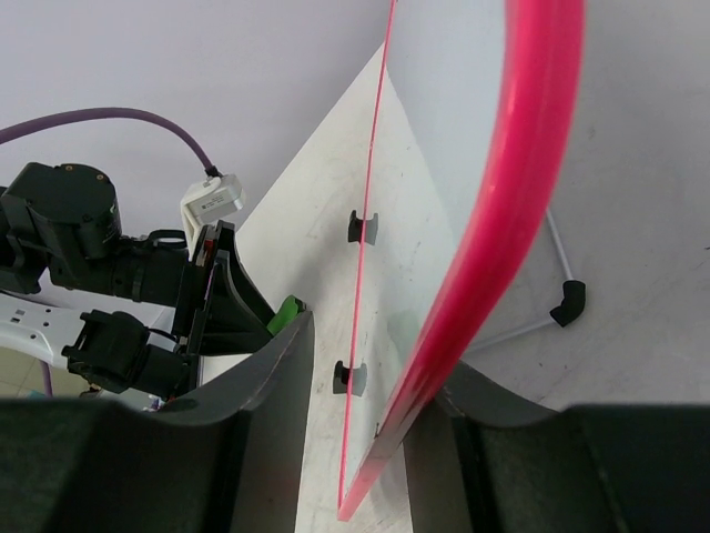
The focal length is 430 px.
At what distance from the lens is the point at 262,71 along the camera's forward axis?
691 mm

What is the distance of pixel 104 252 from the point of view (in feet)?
1.10

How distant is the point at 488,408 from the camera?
76 mm

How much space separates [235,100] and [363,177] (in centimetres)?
34.6

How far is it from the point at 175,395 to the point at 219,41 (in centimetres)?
52.2

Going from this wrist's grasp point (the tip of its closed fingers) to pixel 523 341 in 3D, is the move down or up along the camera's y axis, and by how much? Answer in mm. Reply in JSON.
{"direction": "down", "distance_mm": 21}

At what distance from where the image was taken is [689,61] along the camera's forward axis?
9.52 inches

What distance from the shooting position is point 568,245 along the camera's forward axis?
0.811ft

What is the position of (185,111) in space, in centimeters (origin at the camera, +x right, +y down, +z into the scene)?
(-27.6, -26.1, 69.7)

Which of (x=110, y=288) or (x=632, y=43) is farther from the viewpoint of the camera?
(x=110, y=288)

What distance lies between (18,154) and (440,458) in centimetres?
83.8

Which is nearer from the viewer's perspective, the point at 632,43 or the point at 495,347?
the point at 495,347

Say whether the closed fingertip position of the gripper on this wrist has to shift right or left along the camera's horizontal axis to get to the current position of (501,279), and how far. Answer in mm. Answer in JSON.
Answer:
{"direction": "right", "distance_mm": 20}

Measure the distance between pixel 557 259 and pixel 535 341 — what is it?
5.1 centimetres

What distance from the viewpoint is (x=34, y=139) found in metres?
0.67

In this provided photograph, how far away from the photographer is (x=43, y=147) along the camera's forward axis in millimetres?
675

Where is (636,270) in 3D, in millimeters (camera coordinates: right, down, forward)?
(138, -1, 212)

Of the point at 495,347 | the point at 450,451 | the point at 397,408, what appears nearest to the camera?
the point at 450,451

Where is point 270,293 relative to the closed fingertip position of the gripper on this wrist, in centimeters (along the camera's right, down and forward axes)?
(-10.5, 0.9, 38.6)

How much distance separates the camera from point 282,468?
0.327ft

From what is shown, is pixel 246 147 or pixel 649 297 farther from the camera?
pixel 246 147

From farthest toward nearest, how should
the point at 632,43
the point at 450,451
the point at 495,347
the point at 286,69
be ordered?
the point at 286,69, the point at 632,43, the point at 495,347, the point at 450,451

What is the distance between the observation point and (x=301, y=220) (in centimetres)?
56.8

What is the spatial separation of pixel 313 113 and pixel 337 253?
1.287 feet

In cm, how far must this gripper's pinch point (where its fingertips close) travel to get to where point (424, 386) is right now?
7.2

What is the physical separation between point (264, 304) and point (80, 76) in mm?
485

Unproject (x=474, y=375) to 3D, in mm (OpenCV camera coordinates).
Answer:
(26, 23, 96)
